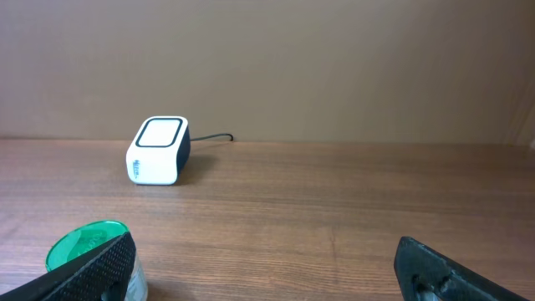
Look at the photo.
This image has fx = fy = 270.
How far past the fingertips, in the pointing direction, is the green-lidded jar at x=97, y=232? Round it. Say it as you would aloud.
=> twelve centimetres
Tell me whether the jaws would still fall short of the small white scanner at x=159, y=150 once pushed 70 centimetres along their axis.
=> no
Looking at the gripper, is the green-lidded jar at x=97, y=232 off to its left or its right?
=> left
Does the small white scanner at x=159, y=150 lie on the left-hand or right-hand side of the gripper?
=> left
